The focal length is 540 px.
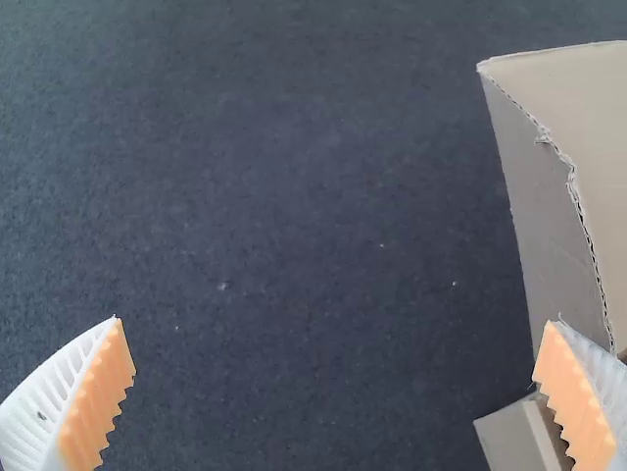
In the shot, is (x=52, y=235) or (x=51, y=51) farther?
(x=51, y=51)

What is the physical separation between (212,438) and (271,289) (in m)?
0.093

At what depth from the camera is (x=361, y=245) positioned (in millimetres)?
320

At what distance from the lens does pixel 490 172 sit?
343 mm

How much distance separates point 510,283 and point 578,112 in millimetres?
156

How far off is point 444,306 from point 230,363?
0.125 m

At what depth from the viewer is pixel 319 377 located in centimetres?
28.7

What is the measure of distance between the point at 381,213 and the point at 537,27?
0.782 feet

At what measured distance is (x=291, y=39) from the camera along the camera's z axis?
39.3 centimetres

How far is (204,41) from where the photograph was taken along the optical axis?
0.394 m

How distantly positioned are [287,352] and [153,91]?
0.222m

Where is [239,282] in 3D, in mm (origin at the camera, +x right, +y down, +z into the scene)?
(-57, 21, 309)

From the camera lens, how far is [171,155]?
1.139 feet

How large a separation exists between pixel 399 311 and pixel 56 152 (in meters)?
0.274

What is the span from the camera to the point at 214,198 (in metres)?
0.333

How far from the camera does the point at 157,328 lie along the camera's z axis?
29.7 centimetres

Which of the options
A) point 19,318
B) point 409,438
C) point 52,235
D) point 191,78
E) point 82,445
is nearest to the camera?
point 82,445

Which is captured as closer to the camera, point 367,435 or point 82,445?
point 82,445

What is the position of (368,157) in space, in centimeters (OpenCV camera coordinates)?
(2.0, -5.6, 34.6)

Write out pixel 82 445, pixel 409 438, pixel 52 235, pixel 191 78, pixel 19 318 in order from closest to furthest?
pixel 82 445, pixel 409 438, pixel 19 318, pixel 52 235, pixel 191 78

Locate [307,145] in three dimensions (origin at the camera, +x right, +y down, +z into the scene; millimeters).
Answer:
(-20, -65, 349)

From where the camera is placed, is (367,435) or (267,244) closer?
(367,435)

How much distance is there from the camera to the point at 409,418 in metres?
0.277
